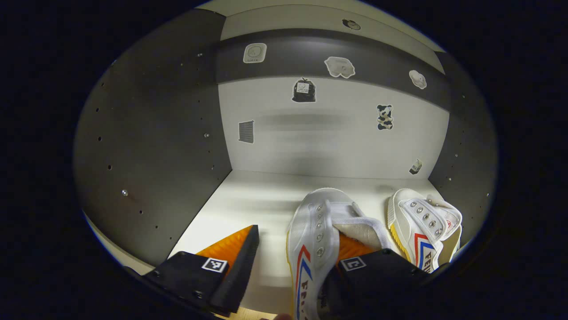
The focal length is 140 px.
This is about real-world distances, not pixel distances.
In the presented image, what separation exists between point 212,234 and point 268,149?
0.176 metres

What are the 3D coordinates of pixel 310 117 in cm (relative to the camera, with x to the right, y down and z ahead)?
(4.0, -7.7, 20.0)

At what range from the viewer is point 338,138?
215 mm

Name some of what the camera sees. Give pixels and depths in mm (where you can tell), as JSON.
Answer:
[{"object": "white shoe", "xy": [315, 231]}, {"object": "back wall", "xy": [310, 133], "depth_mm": 216}]

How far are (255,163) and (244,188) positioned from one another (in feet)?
0.203

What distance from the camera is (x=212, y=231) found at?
14.3cm

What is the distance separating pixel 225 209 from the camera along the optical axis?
0.180 metres

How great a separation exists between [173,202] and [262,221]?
114 millimetres

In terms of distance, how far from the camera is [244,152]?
0.252 meters

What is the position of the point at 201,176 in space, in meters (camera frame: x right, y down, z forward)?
(-0.116, 0.022, 0.177)

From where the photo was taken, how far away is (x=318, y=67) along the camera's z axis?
0.150 meters

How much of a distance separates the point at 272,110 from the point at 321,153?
113 mm

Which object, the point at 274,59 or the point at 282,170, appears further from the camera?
the point at 282,170

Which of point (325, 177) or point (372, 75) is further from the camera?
point (325, 177)

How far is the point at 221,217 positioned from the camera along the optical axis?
0.548 feet

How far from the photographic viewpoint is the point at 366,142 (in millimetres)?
211

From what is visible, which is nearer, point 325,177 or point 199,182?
point 199,182

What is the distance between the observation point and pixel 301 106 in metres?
0.191
